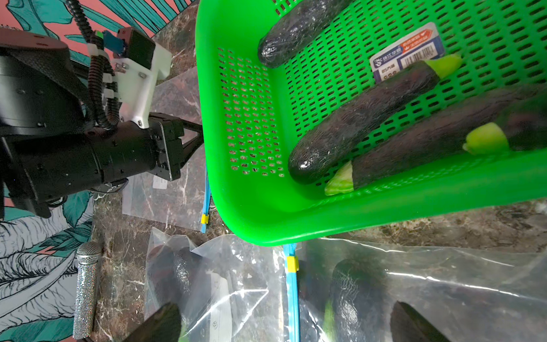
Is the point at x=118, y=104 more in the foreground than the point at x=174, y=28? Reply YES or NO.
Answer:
YES.
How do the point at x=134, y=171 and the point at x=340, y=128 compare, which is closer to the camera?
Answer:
The point at x=340, y=128.
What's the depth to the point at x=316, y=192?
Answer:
22.9 centimetres.
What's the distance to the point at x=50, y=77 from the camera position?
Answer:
15.9 centimetres.
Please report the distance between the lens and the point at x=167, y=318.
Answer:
8.4 centimetres.
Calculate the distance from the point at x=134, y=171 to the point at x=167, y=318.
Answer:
19.4 centimetres.
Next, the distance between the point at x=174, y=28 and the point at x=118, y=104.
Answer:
35.2 centimetres.
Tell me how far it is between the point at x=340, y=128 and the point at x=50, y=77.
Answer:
21.2 centimetres.
